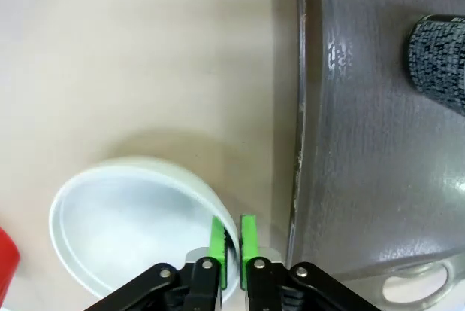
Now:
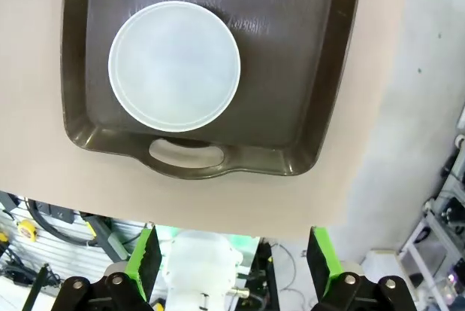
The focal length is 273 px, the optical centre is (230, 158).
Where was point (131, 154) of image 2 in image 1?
hidden
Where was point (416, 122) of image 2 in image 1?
out of view
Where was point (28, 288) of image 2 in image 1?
out of view
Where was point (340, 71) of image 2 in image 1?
out of view
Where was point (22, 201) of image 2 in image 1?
out of view
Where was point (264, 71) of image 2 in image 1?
out of view
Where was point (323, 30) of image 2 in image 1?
out of view
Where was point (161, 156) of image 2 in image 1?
[388, 292]
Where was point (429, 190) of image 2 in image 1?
out of view
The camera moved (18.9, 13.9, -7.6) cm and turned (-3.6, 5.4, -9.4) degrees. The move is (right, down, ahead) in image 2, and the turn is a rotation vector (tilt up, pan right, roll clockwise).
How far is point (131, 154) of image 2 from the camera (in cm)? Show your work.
Match in image 1: hidden, so can't triangulate
Estimated depth ≈ 28.8 cm
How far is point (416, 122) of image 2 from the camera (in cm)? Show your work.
Match in image 1: out of view, so can't triangulate
Estimated depth ≈ 122.7 cm
